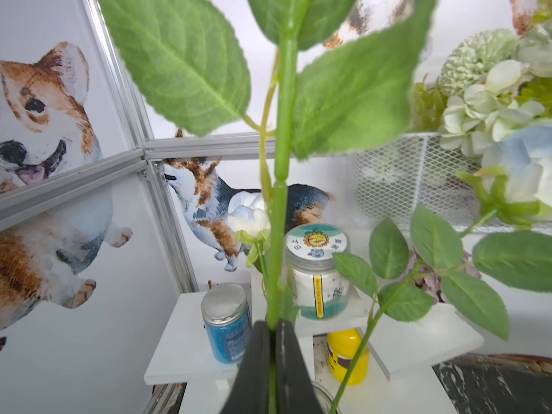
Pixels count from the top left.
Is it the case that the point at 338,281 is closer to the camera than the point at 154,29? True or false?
False.

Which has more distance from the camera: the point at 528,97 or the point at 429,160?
It's the point at 429,160.

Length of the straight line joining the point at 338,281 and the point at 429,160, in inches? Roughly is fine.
Roughly 6 inches.

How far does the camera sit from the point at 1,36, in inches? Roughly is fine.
About 10 inches from the camera.

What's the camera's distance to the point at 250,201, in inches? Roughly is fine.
10 inches or so.

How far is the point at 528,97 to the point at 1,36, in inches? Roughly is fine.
Around 21 inches.

